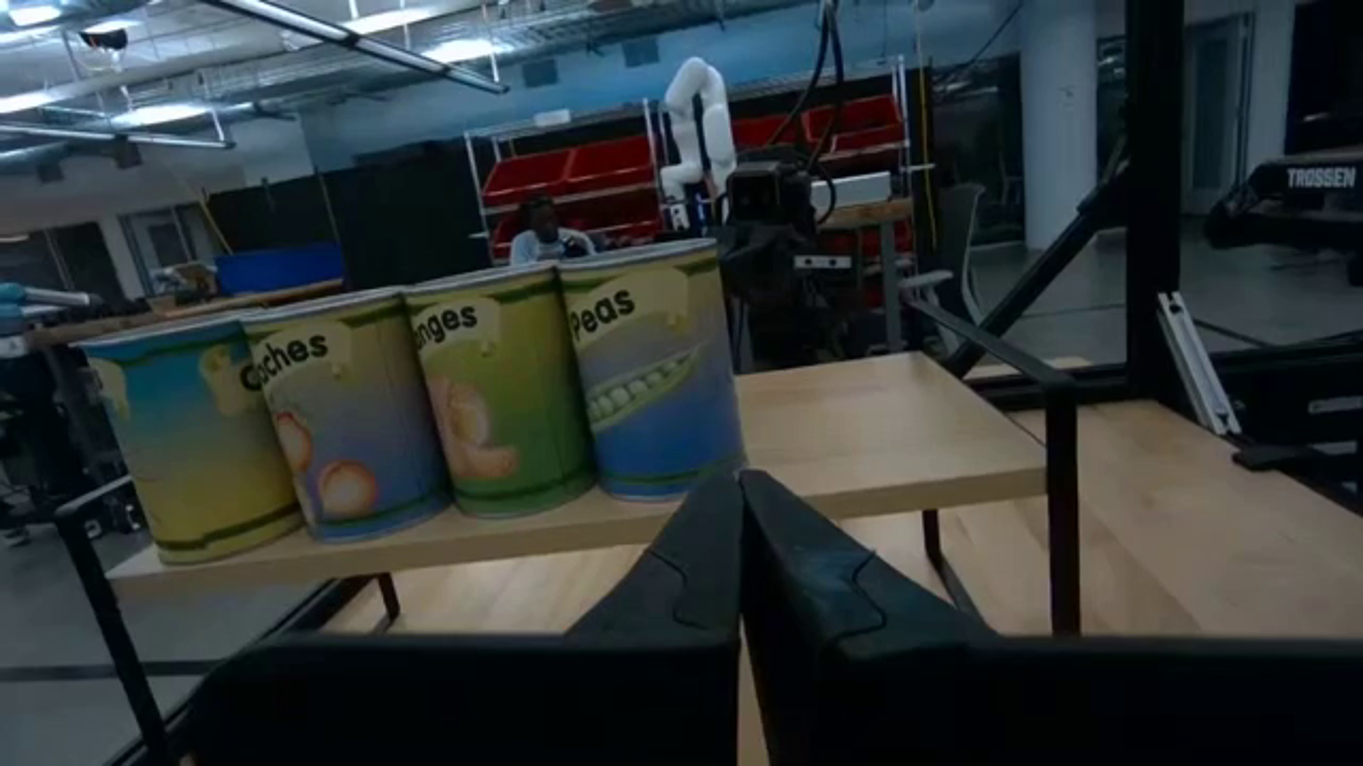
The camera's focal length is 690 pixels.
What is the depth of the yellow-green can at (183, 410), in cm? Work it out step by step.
Real size ≈ 9.9 cm
Edges: (157, 326), (228, 553)
Size in the image = √((228 - 157)² + (553 - 326)²) = 238 px
Distance from the camera = focal length · real size / size in the image = 690 · 9.9 / 238 = 28.7 cm
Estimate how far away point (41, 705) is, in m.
2.095
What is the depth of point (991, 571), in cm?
44.0
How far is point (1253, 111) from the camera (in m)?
3.999
